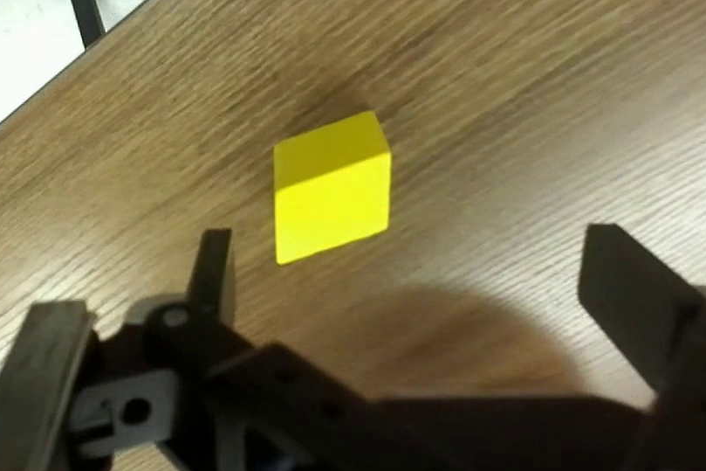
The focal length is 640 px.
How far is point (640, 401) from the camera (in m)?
0.298
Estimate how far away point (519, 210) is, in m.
0.252
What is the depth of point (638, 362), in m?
0.135
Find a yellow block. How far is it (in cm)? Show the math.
Location: (332, 162)
Endpoints: (275, 203), (390, 166)
Size in pixels = √((390 − 275)² + (203 − 166)²) = 121 px
Real size ≈ 4.0 cm
Distance = focal length × real size / size in pixels = 640 × 4.0 / 121 = 21.2 cm
